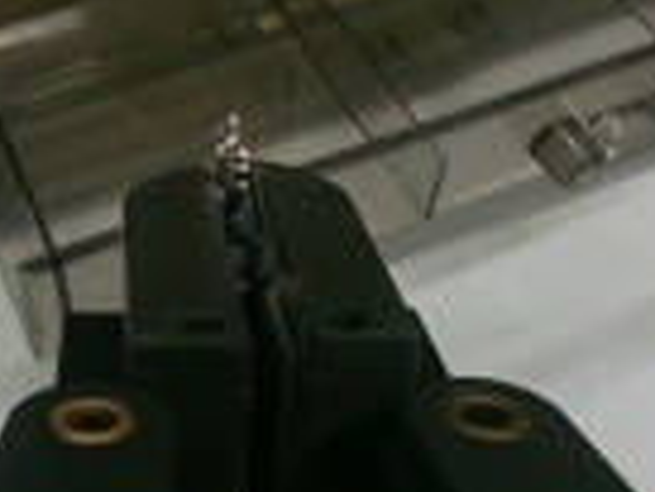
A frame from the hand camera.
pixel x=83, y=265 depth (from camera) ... 6.4 inches.
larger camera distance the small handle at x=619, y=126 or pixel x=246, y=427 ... The small handle at x=619, y=126.
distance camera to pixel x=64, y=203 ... 9.0 inches.
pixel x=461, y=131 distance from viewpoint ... 7.4 inches.
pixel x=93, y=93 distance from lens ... 8.9 inches.
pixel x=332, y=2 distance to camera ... 9.3 inches.
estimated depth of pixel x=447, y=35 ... 10.2 inches.
